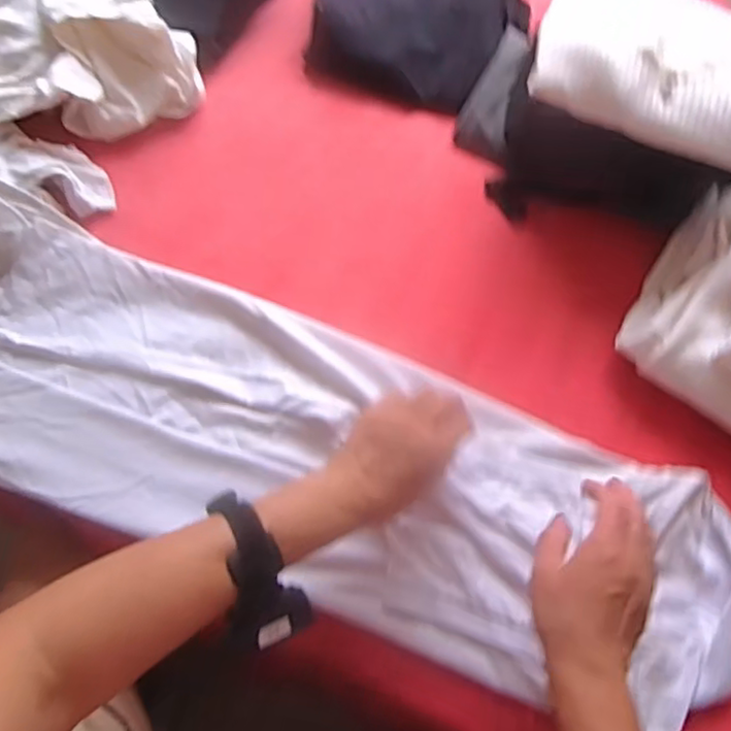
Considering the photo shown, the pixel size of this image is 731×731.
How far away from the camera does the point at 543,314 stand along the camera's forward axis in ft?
2.277

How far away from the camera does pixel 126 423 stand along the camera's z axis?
0.605 m

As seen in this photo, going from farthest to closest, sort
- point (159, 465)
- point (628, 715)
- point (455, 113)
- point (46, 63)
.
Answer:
point (455, 113) → point (46, 63) → point (159, 465) → point (628, 715)

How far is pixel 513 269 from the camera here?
71.0 cm

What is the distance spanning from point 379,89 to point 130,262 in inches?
14.02

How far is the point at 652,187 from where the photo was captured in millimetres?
715

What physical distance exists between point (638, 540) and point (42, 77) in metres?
0.674

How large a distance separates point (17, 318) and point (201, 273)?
0.183 meters

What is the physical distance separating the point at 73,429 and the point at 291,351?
210 mm

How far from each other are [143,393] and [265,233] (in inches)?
8.63

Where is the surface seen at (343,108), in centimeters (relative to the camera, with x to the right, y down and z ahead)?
(-2.6, -30.3, 78.0)

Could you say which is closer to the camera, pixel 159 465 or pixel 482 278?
pixel 159 465

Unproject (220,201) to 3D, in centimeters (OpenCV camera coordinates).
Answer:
(-16.1, -18.2, 72.8)

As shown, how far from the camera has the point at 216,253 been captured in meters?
0.700

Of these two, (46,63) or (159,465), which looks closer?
(159,465)

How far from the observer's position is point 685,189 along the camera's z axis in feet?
2.334

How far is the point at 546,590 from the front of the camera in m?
0.477

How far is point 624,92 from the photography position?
0.614 meters

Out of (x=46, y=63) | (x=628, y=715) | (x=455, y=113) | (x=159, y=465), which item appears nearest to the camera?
(x=628, y=715)

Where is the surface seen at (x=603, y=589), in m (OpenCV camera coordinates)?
(0.158, 0.149, 0.465)

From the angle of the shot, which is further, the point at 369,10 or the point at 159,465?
the point at 369,10

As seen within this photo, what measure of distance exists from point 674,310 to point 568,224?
5.74 inches

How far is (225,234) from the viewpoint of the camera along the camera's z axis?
0.712 meters
